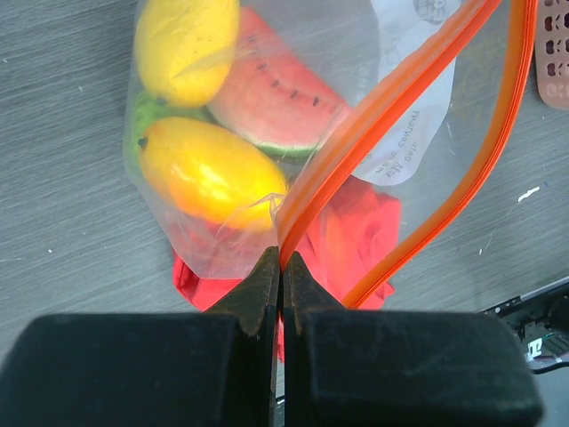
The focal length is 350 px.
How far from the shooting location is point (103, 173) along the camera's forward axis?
0.320m

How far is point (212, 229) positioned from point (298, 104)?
0.113 metres

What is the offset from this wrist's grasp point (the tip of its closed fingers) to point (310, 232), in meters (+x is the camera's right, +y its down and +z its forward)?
(0.025, -0.002, 0.156)

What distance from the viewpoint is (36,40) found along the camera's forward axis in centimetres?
27.7

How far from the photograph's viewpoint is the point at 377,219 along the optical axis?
0.317 m

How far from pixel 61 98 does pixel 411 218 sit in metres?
0.371

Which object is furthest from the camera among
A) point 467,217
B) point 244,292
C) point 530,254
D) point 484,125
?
point 530,254

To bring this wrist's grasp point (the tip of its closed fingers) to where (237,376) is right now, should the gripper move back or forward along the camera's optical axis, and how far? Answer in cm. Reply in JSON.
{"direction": "back", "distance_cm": 10.6}

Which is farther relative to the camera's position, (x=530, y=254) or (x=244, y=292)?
(x=530, y=254)

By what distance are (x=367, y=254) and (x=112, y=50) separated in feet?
0.938

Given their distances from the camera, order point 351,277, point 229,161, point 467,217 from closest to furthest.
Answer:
point 229,161 < point 351,277 < point 467,217

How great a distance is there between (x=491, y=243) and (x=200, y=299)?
0.369 metres

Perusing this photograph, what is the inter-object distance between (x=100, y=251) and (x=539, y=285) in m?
0.566

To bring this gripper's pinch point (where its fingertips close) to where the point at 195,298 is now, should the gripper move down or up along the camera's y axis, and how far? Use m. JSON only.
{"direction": "down", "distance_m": 0.056}

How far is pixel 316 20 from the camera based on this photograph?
12.30 inches

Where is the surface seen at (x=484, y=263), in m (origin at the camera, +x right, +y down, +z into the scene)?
(0.262, 0.064, 0.454)

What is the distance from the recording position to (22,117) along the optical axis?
0.959 feet

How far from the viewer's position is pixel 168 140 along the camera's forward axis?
23.2 centimetres

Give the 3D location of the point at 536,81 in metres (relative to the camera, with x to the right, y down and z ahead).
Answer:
(0.280, -0.149, 0.383)

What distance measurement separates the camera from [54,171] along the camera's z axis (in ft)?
1.019

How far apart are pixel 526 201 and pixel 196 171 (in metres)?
0.418

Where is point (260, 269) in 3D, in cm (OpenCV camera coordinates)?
(-0.8, 1.8, 11.6)

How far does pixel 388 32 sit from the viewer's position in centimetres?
32.9

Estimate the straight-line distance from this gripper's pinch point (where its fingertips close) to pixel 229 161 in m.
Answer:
0.110

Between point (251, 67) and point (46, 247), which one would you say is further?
point (46, 247)

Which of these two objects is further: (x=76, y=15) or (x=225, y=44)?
(x=76, y=15)

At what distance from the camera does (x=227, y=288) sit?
0.998 feet
